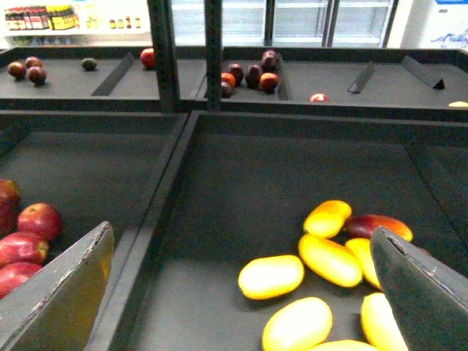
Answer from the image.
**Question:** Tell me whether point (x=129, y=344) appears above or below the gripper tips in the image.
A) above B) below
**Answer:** B

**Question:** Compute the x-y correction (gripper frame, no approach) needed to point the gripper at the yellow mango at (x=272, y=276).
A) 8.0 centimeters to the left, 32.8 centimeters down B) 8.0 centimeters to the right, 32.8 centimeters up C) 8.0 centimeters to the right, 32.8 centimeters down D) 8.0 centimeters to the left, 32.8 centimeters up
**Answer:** C

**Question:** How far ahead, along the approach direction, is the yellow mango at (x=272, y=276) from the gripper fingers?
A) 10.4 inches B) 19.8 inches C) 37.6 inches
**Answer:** A

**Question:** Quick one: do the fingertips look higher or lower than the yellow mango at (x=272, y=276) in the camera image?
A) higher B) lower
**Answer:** A

